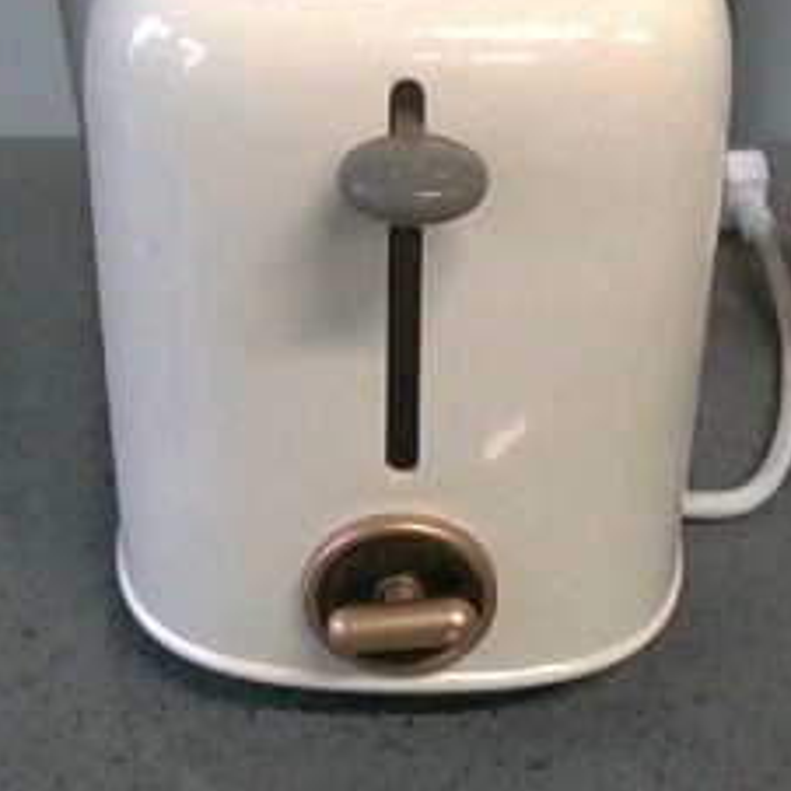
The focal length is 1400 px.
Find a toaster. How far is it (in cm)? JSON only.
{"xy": [407, 155], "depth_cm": 22.1}
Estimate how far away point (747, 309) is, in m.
0.480
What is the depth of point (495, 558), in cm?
28.3
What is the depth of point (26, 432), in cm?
41.3
